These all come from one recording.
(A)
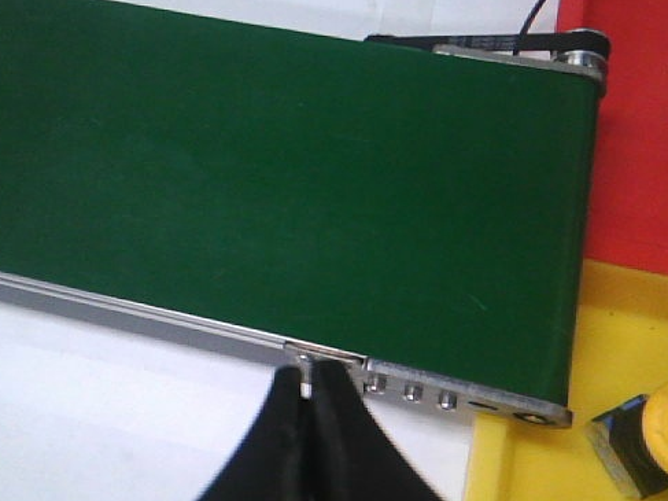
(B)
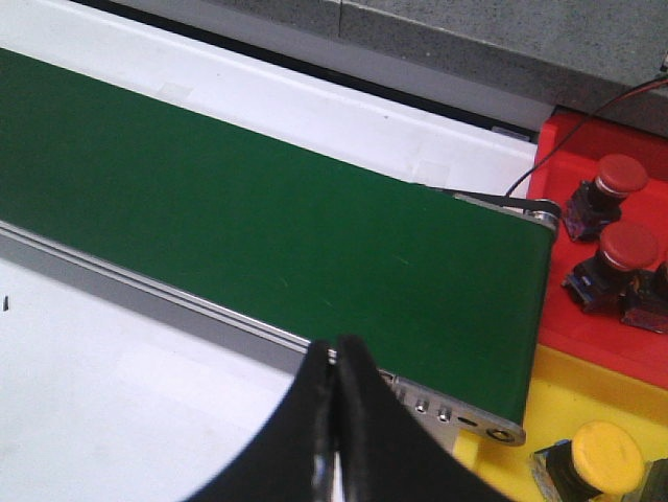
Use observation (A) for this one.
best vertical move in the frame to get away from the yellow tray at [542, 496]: up
